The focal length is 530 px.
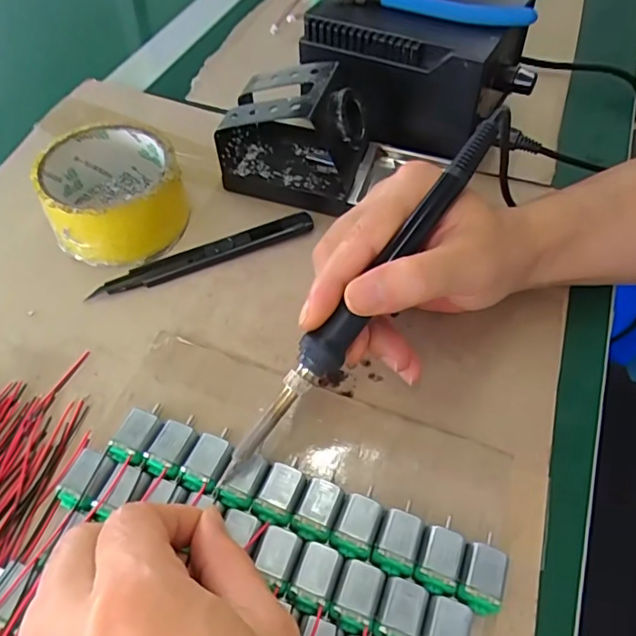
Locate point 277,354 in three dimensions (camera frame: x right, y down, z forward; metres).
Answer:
(-0.023, 0.021, 0.306)

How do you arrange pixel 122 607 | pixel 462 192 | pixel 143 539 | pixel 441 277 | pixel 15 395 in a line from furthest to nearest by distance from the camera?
pixel 15 395
pixel 462 192
pixel 441 277
pixel 143 539
pixel 122 607

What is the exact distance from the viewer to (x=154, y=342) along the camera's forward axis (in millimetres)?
306

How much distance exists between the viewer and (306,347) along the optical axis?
0.788 ft

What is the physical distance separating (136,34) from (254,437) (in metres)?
1.14

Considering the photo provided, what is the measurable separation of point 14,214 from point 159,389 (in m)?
0.17

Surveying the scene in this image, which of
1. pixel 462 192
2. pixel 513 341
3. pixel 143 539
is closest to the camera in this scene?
pixel 143 539

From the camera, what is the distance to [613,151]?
0.43 metres

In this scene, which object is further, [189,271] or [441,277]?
[189,271]

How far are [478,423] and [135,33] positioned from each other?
1147 mm

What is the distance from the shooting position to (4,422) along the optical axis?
0.910 feet

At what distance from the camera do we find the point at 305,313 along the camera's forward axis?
0.783 feet

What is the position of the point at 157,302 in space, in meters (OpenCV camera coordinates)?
(-0.098, -0.010, 0.321)

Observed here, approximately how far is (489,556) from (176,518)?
5.36 inches

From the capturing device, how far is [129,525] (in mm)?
175

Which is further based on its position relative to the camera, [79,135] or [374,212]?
[79,135]

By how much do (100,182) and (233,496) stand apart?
0.25 meters

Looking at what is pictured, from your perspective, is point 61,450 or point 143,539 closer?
point 143,539

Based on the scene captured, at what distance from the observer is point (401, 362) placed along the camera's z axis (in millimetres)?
266

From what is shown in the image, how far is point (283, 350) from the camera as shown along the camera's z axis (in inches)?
12.08

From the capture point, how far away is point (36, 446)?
10.60 inches

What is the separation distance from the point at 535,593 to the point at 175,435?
0.18 metres

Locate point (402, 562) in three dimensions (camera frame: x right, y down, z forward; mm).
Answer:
(37, 107, 230)
